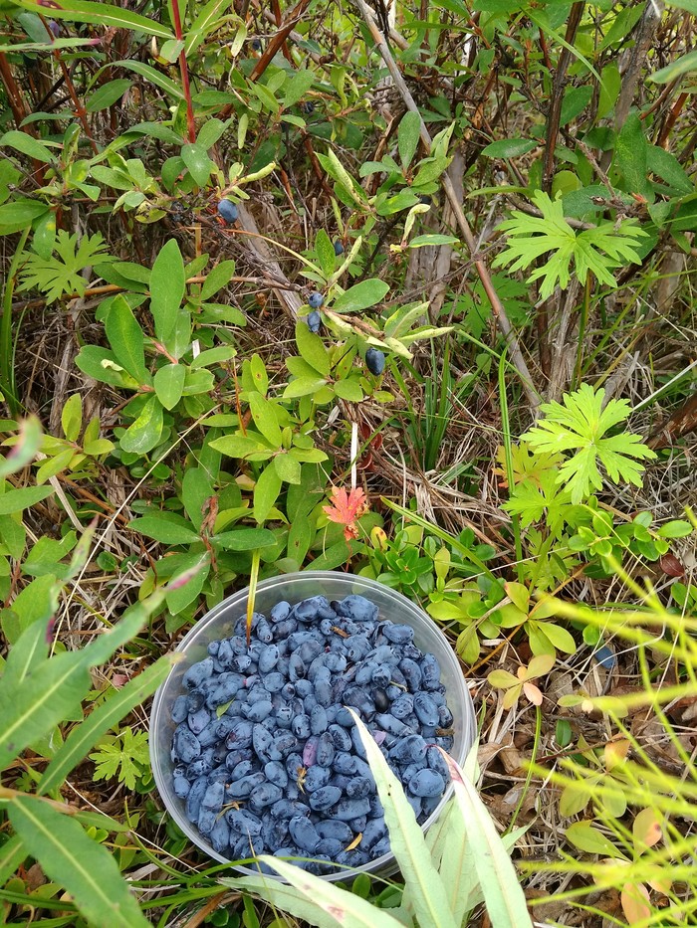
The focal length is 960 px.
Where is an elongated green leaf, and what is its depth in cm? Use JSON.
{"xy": [408, 840], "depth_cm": 33.4}
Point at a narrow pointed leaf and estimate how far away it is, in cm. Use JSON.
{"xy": [103, 722], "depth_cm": 31.9}
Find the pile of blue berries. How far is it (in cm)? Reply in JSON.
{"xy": [309, 733], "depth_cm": 41.2}
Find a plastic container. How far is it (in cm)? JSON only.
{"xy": [294, 595], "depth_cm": 46.2}
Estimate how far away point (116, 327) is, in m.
0.398
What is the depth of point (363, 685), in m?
0.423
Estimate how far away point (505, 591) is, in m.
0.447
